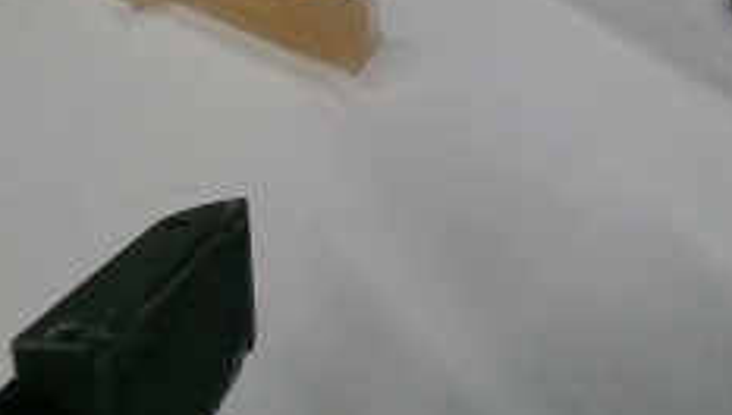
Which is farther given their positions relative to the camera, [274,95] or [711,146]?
[274,95]

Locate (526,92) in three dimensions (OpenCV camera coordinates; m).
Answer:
(0.043, -0.031, 0.180)

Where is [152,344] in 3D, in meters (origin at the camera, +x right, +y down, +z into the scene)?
(-0.020, 0.013, 0.068)

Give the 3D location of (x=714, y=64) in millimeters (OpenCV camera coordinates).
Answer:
(98, -40, 180)

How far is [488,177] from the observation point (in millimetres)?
164

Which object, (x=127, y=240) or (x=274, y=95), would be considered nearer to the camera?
(x=127, y=240)

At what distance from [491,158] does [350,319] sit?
0.176 ft

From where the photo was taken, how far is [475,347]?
0.454ft

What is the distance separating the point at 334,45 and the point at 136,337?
0.441 ft

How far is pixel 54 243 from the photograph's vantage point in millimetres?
164

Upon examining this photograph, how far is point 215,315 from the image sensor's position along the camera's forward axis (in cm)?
8.0

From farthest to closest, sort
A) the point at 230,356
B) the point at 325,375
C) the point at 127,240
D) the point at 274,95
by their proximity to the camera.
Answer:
the point at 274,95
the point at 127,240
the point at 325,375
the point at 230,356

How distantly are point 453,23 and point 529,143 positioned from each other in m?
0.05

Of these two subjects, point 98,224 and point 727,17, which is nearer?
point 98,224

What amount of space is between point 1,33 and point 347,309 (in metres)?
0.14

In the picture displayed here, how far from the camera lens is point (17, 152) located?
0.18 meters

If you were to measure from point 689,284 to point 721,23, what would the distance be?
9.3 cm

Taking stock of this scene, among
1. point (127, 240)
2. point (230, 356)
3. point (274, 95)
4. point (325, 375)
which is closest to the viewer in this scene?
point (230, 356)

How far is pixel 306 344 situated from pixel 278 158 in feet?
0.17

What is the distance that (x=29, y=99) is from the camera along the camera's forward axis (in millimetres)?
193

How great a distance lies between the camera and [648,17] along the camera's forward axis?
193mm

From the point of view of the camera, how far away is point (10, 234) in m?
0.17

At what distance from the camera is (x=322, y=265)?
0.505 feet
